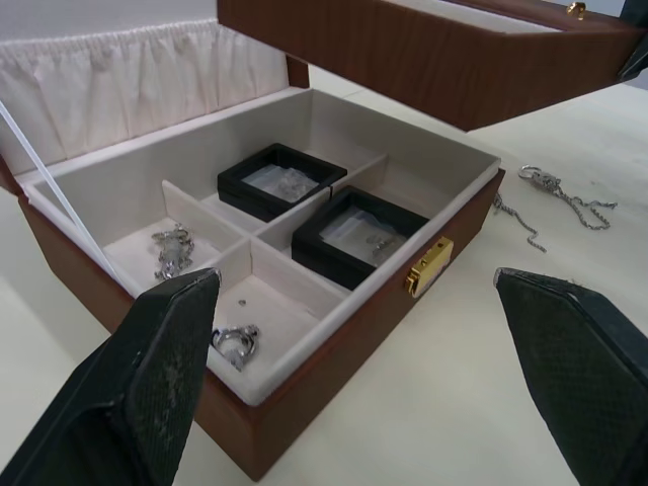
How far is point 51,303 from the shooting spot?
0.216 metres

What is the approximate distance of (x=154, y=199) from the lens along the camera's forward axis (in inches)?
9.60

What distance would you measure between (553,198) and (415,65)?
0.905ft

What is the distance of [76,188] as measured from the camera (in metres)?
0.207

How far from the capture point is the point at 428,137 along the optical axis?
0.279 m

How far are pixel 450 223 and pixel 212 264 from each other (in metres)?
0.126

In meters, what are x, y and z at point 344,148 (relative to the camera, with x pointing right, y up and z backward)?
(0.015, 0.078, -0.325)

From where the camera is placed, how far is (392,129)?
293 millimetres

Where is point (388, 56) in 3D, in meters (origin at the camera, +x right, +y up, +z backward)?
(0.020, 0.059, -0.125)

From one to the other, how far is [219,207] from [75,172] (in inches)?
3.59

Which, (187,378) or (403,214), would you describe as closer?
(187,378)

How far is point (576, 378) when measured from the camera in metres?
0.071

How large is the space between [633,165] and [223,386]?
0.454m

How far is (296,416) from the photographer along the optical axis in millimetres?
152

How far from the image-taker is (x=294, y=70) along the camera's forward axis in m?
0.326

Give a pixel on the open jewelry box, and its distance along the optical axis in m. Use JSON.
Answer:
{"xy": [333, 334], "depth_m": 0.150}

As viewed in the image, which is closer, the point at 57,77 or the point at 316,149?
the point at 57,77
